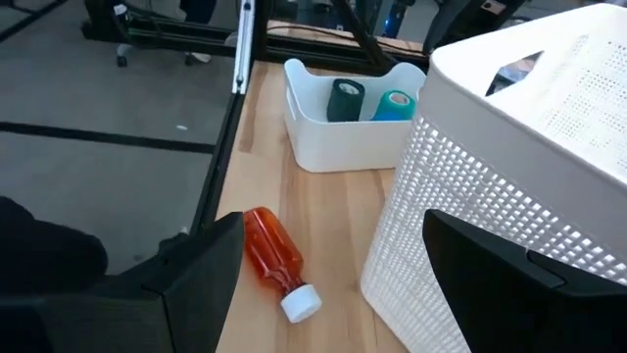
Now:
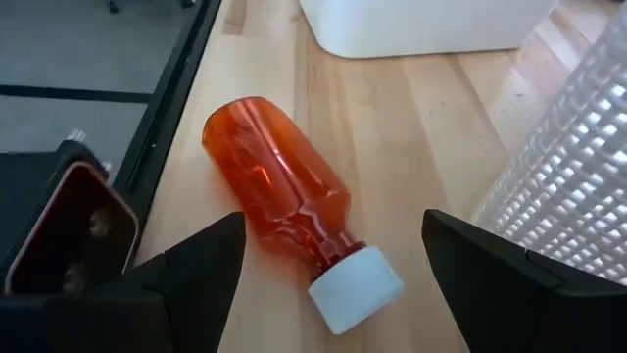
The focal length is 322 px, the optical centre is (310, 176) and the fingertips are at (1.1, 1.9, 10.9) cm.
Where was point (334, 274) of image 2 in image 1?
[292, 295]
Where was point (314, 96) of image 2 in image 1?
[291, 198]
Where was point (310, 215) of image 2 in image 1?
[283, 269]
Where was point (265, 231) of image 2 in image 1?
[263, 276]
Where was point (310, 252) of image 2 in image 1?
[282, 286]
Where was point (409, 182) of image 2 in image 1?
[335, 254]
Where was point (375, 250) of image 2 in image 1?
[311, 286]
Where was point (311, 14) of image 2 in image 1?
[293, 142]
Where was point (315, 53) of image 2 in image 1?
[294, 167]
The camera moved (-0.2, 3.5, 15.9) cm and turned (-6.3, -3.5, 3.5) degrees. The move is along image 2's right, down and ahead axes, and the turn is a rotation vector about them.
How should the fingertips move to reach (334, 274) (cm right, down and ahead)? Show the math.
In image 1: (292, 295)
Lens distortion: small, but the parallax is too slight for a reliable depth
Estimated depth ≈ 10.7 cm
Right of the camera = (x − centre x) × depth ÷ focal length = (334 − 310) × 10.7 ÷ 322 = 0.8 cm
Down from the camera = (y − centre y) × depth ÷ focal length = (274 − 176) × 10.7 ÷ 322 = 3.3 cm
Offset = (right, down, depth) − fingertips = (0.8, 3.3, 10.7) − (1.1, 1.9, 10.9) = (-0.3, 1.4, -0.2) cm
Is that point where the fingertips would close? maybe
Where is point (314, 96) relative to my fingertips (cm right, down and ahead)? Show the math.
In image 1: (291, 198)
Lens distortion: small
With the camera's turn undone = (291, 198) rotated by (6.3, 3.5, -3.5) degrees = (311, 163)
Disparity in y = 163 − 96 = 67 px
Pixels from centre = 163 − 176 = -13 px
Depth = (focal length × move down − pixels from centre × move ahead) ÷ disparity = (322 × 3.5 − (-13) × 15.9) ÷ 67 = (1127 − (-206.7)) ÷ 67 = 1333.7 ÷ 67 = 19.9 cm
Right of the camera = (x − centre x) × depth ÷ focal length = (314 − 310) × 19.9 ÷ 322 = 0.2 cm
Down from the camera = (y − centre y) × depth ÷ focal length = (96 − 176) × 19.9 ÷ 322 = -4.9 cm
Offset = (right, down, depth) − fingertips = (0.2, -4.9, 19.9) − (1.1, 1.9, 10.9) = (-0.9, -6.8, 9.0) cm
Is that point where the fingertips would close? no
